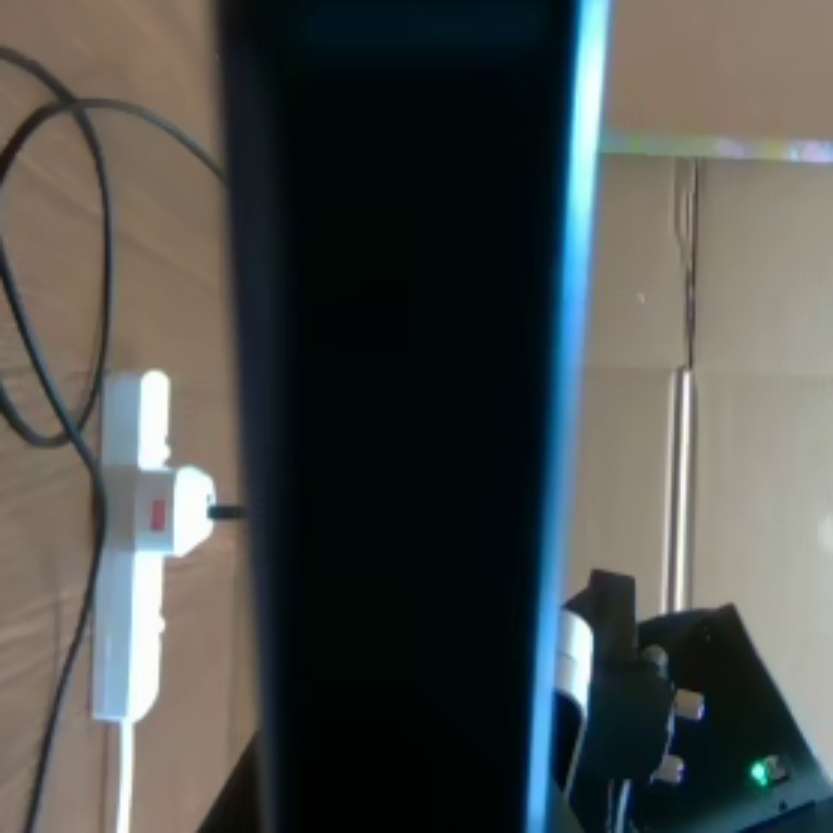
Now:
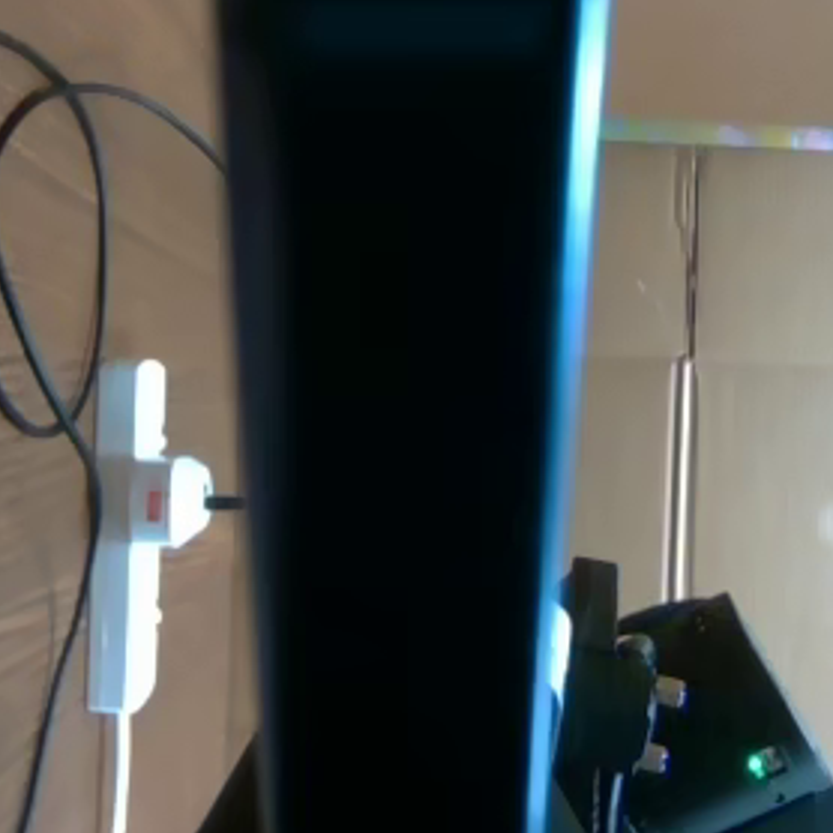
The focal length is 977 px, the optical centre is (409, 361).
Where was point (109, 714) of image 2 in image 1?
[112, 722]
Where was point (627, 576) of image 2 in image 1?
[641, 589]
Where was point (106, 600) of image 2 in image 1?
[110, 609]
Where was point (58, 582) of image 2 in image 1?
[63, 591]
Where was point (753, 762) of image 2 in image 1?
[757, 770]
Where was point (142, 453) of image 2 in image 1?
[146, 464]
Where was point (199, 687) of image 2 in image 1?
[201, 696]
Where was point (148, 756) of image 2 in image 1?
[150, 765]
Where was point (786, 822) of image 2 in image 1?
[787, 830]
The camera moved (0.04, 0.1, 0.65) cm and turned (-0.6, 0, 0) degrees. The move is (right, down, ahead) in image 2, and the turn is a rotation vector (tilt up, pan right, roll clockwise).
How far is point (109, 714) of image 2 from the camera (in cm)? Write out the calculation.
Match in image 1: (112, 722)
Lens distortion: small
Without the rotation = (112, 722) rotated by (0.6, 0, 0) degrees = (113, 710)
Parallax in x = 113 - 109 = 4 px, too small to triangulate
Estimated depth ≈ 58.5 cm
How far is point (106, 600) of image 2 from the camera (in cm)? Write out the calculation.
Match in image 1: (110, 609)
Lens distortion: small
Without the rotation = (110, 609) rotated by (0.6, 0, 0) degrees = (111, 598)
Parallax in x = 111 - 106 = 5 px, too small to triangulate
Estimated depth ≈ 55.6 cm
